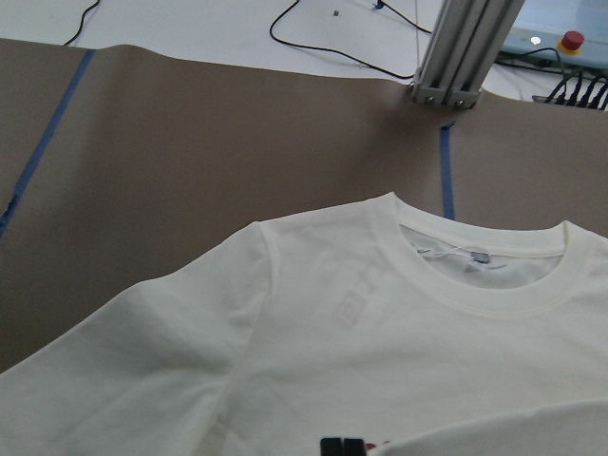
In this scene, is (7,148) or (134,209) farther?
(7,148)

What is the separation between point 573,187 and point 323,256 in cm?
26.6

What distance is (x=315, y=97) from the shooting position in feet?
1.580

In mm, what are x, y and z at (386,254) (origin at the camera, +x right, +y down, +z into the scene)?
(71, 24, 387)

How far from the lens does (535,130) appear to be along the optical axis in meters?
0.473

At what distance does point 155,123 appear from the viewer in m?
0.450

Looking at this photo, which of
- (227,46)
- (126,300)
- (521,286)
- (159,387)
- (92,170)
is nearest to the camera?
(159,387)

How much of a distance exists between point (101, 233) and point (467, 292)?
0.321 meters

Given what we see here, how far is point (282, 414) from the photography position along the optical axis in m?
0.317

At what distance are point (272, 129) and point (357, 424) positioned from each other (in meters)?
0.289

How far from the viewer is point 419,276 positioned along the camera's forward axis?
37.8cm

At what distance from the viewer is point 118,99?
464 millimetres

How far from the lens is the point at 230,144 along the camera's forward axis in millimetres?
442

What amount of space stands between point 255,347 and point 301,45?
0.510 meters

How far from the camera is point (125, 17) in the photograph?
2.263ft

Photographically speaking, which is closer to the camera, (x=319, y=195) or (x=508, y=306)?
(x=508, y=306)

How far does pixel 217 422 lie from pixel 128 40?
0.584 meters

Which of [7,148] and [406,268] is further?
[7,148]

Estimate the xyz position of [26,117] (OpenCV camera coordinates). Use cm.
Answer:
(-28.4, -11.1, 44.6)

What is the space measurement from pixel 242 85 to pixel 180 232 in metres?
0.190

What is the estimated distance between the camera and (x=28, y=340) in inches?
13.27

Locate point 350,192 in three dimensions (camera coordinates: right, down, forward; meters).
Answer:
(0.043, -0.033, 0.421)

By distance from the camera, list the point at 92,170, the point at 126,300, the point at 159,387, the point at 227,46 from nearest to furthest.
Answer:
1. the point at 159,387
2. the point at 126,300
3. the point at 92,170
4. the point at 227,46
